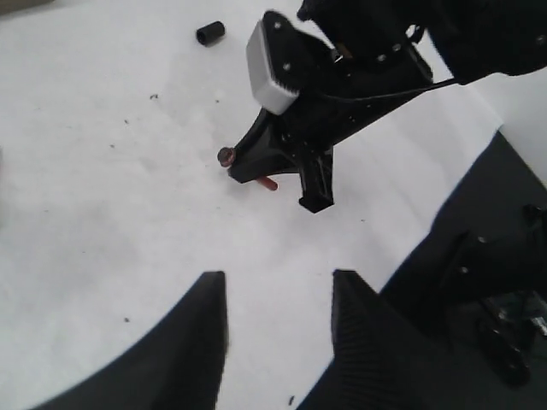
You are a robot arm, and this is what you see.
Could you estimate how far the small black sleeve @ (210, 32) is from the camera?
Approximately 48.5 cm.
Of pixel (344, 116) and pixel (154, 96), which is a longer way from the camera?
Farther: pixel (154, 96)
Using depth, how far is the small black sleeve @ (210, 32) from pixel (154, 96)?
My estimate is 11.4 cm.
Need depth of pixel (23, 278) from the camera.
That's 30.5 cm.
Tell me the distance between the camera and pixel (97, 66).
The depth is 41.0 cm.
Is the separation between pixel (50, 343) and the camera under 20 cm?
No.
In this picture, how far from the camera is pixel (168, 240)?
Approximately 37.0 cm.
Quick sanity check: pixel (440, 300) more than 80 cm out from the camera?
No.
